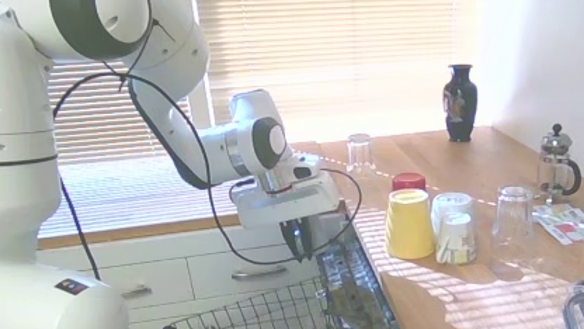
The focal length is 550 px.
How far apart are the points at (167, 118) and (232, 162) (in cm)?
12.3
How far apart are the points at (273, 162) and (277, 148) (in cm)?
2.6
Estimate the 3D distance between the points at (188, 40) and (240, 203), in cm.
41.4
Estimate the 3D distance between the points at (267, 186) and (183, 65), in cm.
34.2
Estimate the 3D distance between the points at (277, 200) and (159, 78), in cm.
38.7
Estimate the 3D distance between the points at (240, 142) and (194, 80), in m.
0.165
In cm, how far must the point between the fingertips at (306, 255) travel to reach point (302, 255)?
1.4
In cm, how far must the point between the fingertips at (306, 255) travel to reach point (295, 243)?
3.8
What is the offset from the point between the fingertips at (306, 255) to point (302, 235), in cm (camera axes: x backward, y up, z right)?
3.2, 4.1, -0.5
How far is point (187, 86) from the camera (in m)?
0.736
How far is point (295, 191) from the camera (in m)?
1.043
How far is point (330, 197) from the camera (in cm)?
103.5
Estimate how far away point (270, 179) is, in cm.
100.5
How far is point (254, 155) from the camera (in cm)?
88.8
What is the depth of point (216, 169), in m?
0.907
